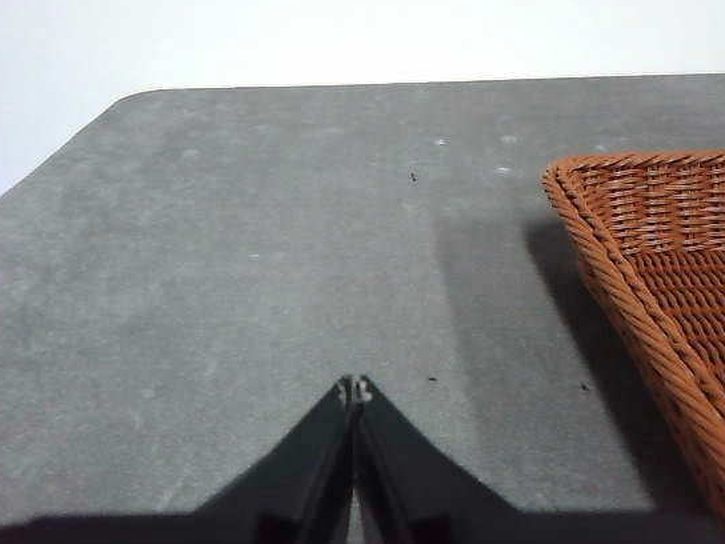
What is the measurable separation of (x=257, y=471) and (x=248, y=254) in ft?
1.109

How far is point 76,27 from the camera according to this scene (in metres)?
0.722

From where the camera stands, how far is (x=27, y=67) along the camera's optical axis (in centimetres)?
74.6

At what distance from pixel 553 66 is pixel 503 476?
2.042ft

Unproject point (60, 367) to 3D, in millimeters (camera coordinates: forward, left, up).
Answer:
(324, 162, -51)

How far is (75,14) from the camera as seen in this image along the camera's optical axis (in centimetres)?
71.4

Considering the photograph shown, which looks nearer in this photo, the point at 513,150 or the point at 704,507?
the point at 704,507

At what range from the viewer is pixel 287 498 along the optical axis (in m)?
0.081

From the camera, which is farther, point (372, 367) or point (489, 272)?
point (489, 272)

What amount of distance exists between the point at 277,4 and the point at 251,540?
2.448ft

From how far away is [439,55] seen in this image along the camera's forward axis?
2.439 ft

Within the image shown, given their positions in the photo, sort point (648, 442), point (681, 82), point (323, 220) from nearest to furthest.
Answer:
point (648, 442), point (323, 220), point (681, 82)

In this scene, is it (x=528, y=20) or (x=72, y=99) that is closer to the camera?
(x=528, y=20)

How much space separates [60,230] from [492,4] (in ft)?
1.756

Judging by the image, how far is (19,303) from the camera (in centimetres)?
37.6

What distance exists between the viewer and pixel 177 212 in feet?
1.556

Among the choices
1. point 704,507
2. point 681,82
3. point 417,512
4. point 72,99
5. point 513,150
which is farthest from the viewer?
point 72,99

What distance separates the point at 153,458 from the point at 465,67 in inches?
24.65

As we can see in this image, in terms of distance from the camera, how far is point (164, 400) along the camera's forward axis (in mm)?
299

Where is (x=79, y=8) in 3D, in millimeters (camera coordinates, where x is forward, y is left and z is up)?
(711, 332, 309)

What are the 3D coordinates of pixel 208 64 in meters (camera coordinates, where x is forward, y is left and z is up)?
(0.748, 0.190, 0.256)

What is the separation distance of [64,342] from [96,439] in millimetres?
85

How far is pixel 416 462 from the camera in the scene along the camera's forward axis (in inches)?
3.62
